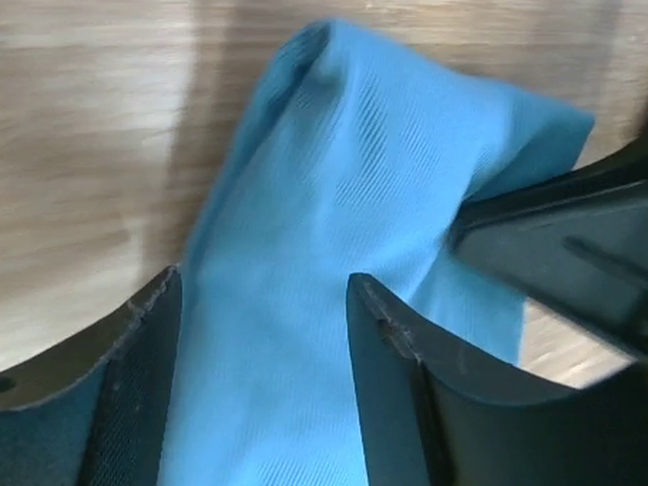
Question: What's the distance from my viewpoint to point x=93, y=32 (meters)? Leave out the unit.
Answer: 0.132

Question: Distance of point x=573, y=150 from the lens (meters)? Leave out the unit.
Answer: 0.216

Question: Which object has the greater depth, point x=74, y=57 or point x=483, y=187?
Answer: point x=483, y=187

